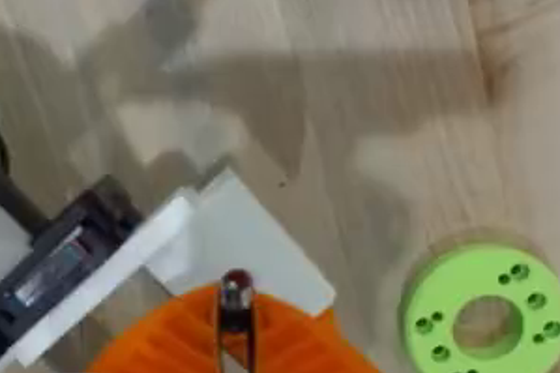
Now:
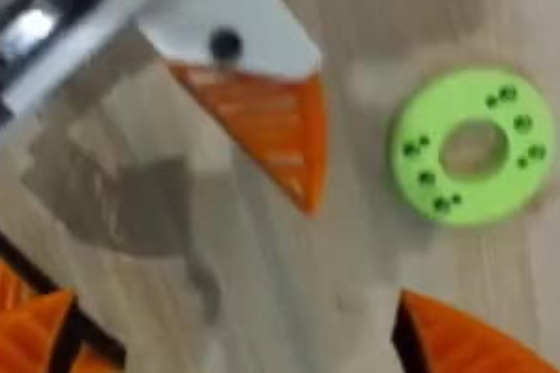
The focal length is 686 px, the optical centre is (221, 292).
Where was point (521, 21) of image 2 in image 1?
[531, 201]
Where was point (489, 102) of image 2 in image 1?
[501, 279]
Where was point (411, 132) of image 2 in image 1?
[423, 307]
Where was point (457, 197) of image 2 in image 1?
[473, 372]
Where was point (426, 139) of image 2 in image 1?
[438, 315]
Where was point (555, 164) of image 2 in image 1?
out of view
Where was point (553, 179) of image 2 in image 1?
out of view
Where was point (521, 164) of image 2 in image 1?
[537, 339]
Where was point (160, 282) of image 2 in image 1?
out of view
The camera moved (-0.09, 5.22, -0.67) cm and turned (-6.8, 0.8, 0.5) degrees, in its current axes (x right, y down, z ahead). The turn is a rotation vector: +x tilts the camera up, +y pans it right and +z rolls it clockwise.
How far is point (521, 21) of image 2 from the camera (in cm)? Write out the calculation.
Match in image 1: (531, 201)
Lens distortion: small
Corrected for the turn = (531, 201) rotated by (6.8, -0.8, -0.5) degrees = (525, 115)
Shift in y = 115 - 21 = 94 px
Pixels from centre = 115 - 292 = -177 px
Depth = (focal length × move down - pixels from centre × move ahead) / shift = (686 × 5.22 - (-177) × (-0.67)) / 94 = (3580.92 - 118.59) / 94 = 3462.33 / 94 = 36.8 cm
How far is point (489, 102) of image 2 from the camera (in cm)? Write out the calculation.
Match in image 1: (501, 279)
Lens distortion: small
Corrected for the turn = (501, 279) rotated by (6.8, -0.8, -0.5) degrees = (492, 195)
Shift in y = 195 - 102 = 93 px
Pixels from centre = 195 - 292 = -97 px
Depth = (focal length × move down - pixels from centre × move ahead) / shift = (686 × 5.22 - (-97) × (-0.67)) / 93 = (3580.92 - 64.99) / 93 = 3515.93 / 93 = 37.8 cm
